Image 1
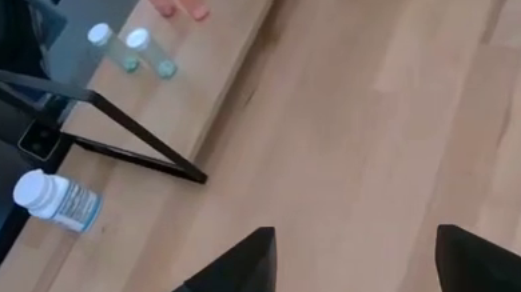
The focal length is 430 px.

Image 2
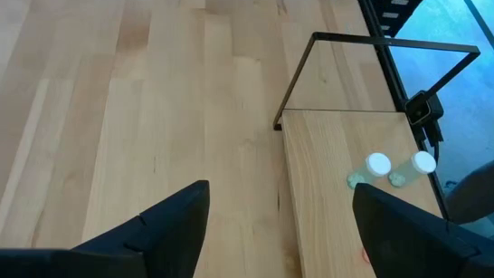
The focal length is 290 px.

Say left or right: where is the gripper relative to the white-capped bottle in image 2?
Left
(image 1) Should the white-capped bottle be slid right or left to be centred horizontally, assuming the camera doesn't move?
Right
